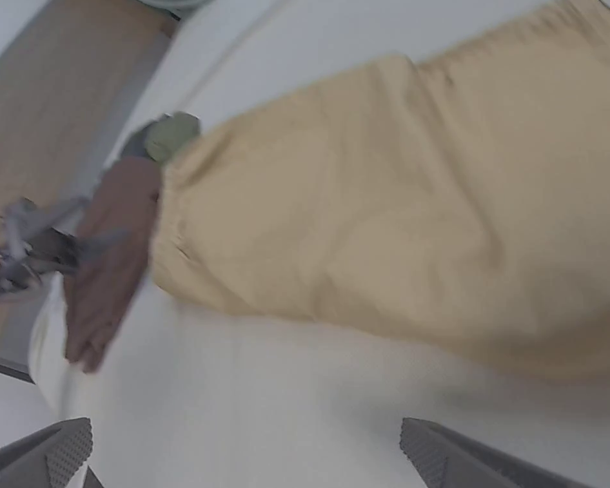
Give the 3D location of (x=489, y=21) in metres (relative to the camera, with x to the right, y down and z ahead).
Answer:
(0.162, -0.186, 0.241)

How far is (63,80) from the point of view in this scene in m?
0.832

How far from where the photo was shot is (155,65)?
1.085 m

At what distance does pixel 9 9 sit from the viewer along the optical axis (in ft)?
2.316

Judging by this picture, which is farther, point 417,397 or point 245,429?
point 245,429

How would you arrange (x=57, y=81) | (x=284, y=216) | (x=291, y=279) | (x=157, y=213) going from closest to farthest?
(x=291, y=279) < (x=284, y=216) < (x=157, y=213) < (x=57, y=81)

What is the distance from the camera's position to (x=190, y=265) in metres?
0.298

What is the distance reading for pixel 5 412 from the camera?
0.631 meters

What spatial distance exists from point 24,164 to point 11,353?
54.9 centimetres

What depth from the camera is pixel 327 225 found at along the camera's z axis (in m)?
0.215

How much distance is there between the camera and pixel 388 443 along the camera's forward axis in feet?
0.541

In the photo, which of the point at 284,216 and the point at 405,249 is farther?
the point at 284,216

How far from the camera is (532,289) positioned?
0.158 meters

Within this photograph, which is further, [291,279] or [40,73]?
[40,73]

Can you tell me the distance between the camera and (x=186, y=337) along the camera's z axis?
1.028 ft

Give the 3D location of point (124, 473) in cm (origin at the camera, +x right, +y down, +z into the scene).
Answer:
(-18.3, 24.6, 27.6)

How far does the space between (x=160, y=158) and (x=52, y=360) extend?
1.638ft

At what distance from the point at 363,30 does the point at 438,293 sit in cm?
32.4

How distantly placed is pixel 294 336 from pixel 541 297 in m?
0.157

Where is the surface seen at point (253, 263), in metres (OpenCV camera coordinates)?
(-0.036, 0.014, 0.230)

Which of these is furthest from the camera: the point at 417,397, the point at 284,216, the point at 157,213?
the point at 157,213

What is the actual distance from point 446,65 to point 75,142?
1.035m

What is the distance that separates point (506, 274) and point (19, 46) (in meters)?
1.305
